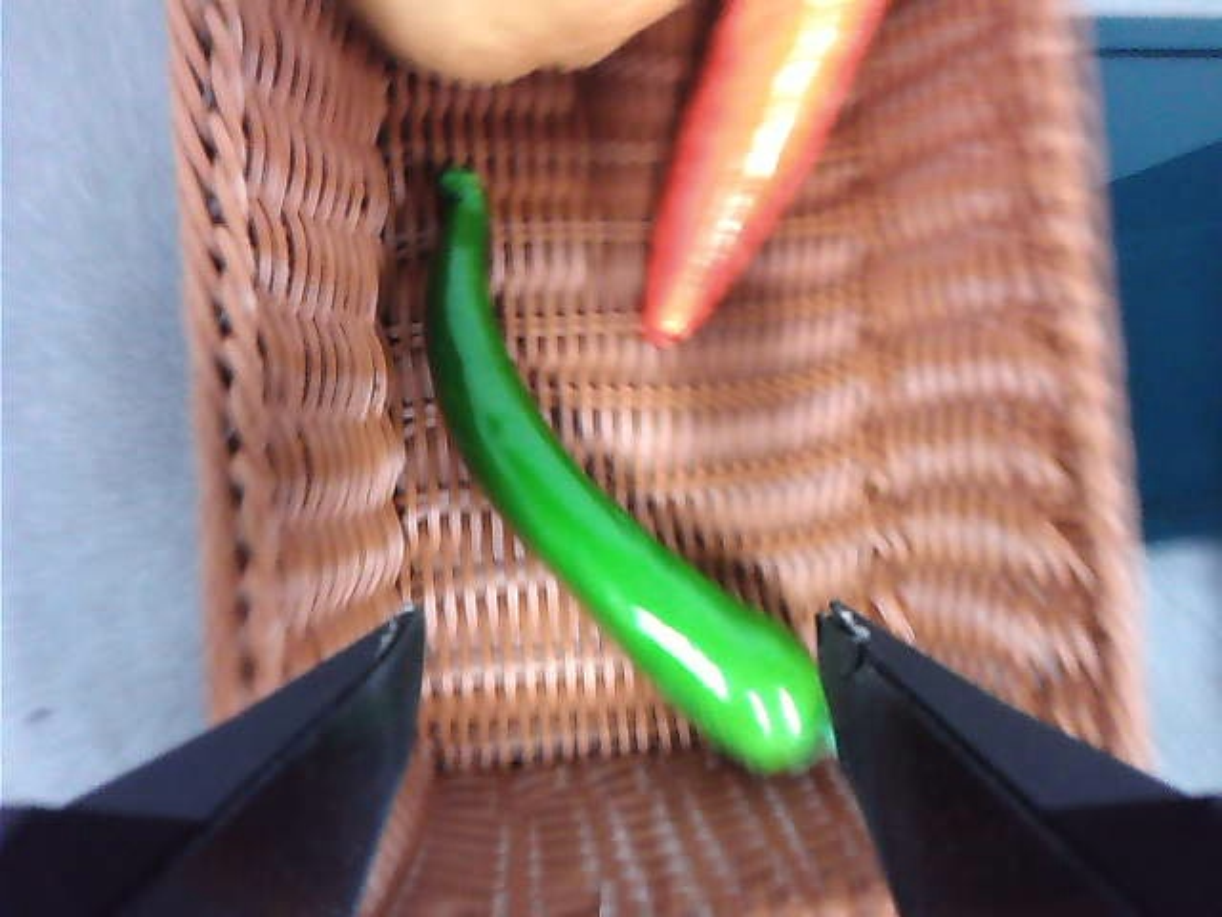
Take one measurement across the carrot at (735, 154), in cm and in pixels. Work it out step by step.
True size ~ 3.3 cm
Opposite edges: (681, 129), (801, 184)
Size in pixels = sqrt((801 - 681)**2 + (184 - 129)**2) = 132 px
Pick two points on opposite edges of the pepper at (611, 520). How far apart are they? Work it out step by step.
True size ~ 14.5 cm
Opposite edges: (434, 267), (788, 772)
Size in pixels = sqrt((788 - 434)**2 + (772 - 267)**2) = 617 px
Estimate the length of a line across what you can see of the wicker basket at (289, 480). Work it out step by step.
True size ~ 18.8 cm
Opposite edges: (201, 473), (1124, 431)
Size in pixels = sqrt((1124 - 201)**2 + (473 - 431)**2) = 924 px
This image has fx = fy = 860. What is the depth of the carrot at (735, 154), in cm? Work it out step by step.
Distance from the camera = focal length * true size / size in pixels = 860 * 3.3 / 132 = 21.5 cm
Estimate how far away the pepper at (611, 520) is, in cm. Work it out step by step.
Distance from the camera = focal length * true size / size in pixels = 860 * 14.5 / 617 = 20.2 cm
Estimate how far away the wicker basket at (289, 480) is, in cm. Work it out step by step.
Distance from the camera = focal length * true size / size in pixels = 860 * 18.8 / 924 = 17.5 cm
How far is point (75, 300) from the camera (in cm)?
21.1
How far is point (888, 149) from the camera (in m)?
0.234
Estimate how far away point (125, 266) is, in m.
0.213
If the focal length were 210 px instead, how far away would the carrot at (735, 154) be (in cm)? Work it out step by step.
Distance from the camera = focal length * true size / size in pixels = 210 * 3.3 / 132 = 5.2 cm
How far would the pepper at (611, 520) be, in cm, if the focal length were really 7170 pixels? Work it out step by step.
Distance from the camera = focal length * true size / size in pixels = 7170 * 14.5 / 617 = 168.5 cm
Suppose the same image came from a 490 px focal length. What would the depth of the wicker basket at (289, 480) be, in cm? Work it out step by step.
Distance from the camera = focal length * true size / size in pixels = 490 * 18.8 / 924 = 10.0 cm
